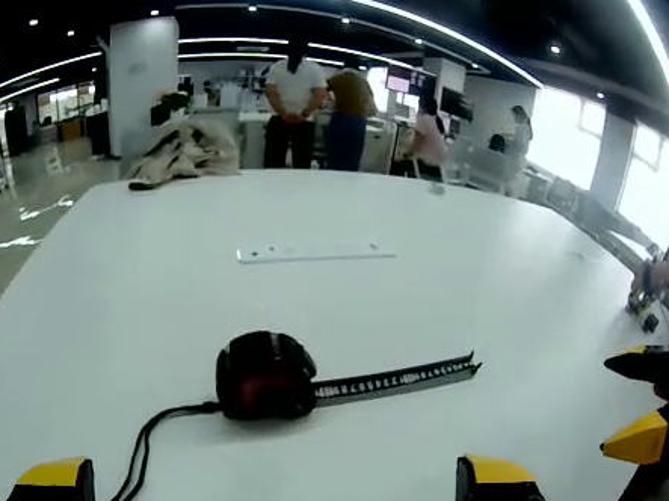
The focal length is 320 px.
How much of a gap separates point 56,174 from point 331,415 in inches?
214.16

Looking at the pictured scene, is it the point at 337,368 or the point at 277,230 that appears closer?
the point at 337,368

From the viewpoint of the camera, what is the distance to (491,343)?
0.430m

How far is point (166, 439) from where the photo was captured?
0.225m

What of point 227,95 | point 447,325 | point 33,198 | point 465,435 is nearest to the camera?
point 465,435

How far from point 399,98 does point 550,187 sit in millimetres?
2762

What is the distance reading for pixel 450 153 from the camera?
119.81 inches

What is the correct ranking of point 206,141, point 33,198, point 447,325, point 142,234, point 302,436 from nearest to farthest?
1. point 302,436
2. point 447,325
3. point 142,234
4. point 206,141
5. point 33,198

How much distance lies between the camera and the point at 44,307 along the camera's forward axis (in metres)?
0.333

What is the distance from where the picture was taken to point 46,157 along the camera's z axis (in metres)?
3.681

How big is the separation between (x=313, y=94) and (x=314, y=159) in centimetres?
89.0

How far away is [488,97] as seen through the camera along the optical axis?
5.617 m

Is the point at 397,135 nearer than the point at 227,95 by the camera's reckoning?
Yes

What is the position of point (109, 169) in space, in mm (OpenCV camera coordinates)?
(-3195, -1352, 3786)

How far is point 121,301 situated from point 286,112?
7.863 ft

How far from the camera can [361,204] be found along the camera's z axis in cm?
85.6

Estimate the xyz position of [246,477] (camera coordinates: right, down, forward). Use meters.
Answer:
(-0.070, 0.189, 0.213)

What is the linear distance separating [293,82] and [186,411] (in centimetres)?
259.9

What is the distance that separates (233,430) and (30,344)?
313 millimetres

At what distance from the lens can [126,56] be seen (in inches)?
150.67

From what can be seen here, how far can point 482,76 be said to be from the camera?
574.2 centimetres

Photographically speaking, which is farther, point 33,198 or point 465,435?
point 33,198

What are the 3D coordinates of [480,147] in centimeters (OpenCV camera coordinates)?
(168.1, -122.9, 327.9)
